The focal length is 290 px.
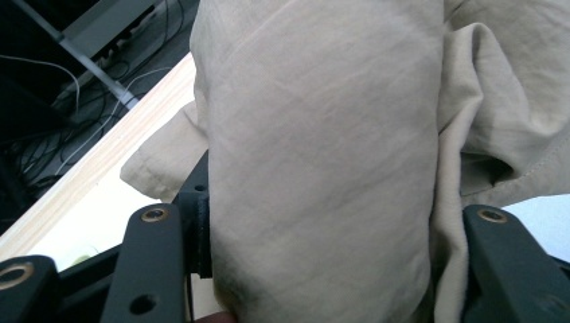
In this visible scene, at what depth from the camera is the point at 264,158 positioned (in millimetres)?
66

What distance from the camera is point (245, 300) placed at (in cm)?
6.9

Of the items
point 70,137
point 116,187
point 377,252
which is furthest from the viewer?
point 70,137

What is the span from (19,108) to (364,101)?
172.3cm

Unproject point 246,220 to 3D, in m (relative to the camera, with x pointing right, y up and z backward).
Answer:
(-0.009, -0.014, -0.068)

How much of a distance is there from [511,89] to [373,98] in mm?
44

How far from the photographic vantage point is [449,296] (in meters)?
0.07

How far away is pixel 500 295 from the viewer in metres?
0.05

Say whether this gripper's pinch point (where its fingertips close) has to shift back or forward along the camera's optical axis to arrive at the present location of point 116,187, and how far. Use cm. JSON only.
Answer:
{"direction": "forward", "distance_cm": 23.2}

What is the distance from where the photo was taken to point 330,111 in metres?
0.06

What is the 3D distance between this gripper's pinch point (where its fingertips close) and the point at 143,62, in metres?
1.84

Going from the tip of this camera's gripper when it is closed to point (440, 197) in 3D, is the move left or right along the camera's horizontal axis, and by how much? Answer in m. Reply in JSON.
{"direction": "right", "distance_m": 0.028}

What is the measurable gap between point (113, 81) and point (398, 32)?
178.4 cm

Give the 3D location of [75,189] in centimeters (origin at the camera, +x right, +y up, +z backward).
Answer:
(-27.6, -3.6, -38.2)

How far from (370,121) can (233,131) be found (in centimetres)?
3.2

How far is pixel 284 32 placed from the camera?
0.07 metres

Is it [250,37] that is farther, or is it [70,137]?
[70,137]

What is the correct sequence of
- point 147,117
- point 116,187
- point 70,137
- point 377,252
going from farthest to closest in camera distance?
point 70,137, point 147,117, point 116,187, point 377,252

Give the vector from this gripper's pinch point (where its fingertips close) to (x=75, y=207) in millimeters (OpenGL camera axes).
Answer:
(-263, -49, -237)

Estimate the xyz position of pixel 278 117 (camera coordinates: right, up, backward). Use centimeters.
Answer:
(-0.1, 1.0, -6.5)

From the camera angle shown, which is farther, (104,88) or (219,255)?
(104,88)

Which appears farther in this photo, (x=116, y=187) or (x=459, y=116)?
(x=116, y=187)

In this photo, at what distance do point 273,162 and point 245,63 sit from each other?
24 mm

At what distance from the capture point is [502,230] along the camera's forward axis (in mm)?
68

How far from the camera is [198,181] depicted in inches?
3.56

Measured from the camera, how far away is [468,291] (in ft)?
0.22
